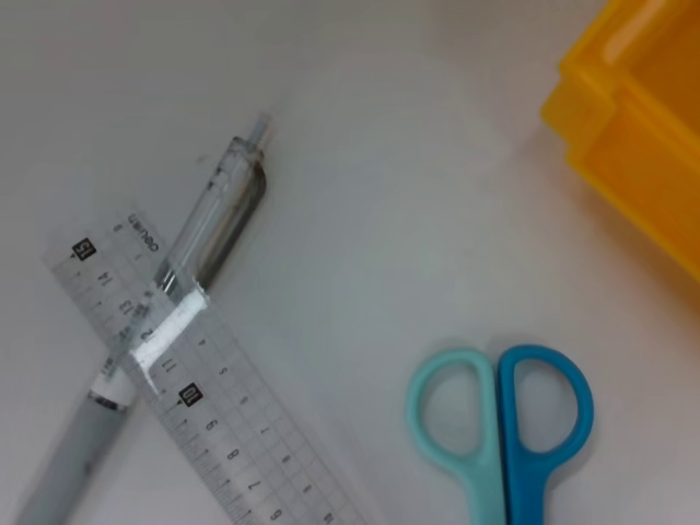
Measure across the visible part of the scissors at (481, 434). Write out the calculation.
True size ≈ 4.9 cm
Edges: (411, 434), (588, 434)
Size in pixels = 588 − 411 = 177 px
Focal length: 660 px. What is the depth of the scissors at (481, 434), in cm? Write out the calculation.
Depth = focal length × true size ÷ size in pixels = 660 × 4.9 ÷ 177 = 18.3 cm
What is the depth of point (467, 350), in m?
0.192
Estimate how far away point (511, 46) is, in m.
0.216
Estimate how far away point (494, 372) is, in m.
0.194
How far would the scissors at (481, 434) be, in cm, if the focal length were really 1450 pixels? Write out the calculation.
Depth = focal length × true size ÷ size in pixels = 1450 × 4.9 ÷ 177 = 40.1 cm
